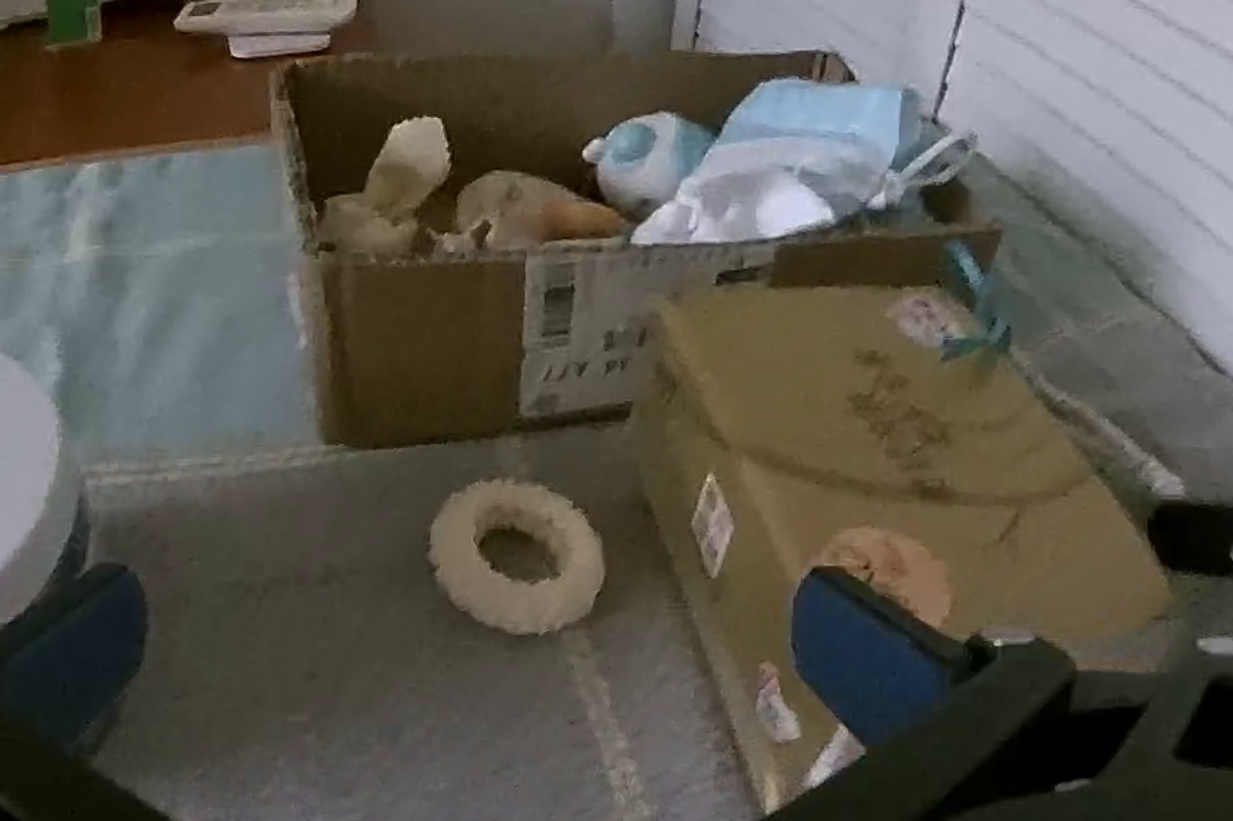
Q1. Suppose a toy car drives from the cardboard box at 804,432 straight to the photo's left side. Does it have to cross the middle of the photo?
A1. yes

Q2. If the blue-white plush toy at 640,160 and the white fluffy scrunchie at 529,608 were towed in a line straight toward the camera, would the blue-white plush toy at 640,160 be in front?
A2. no

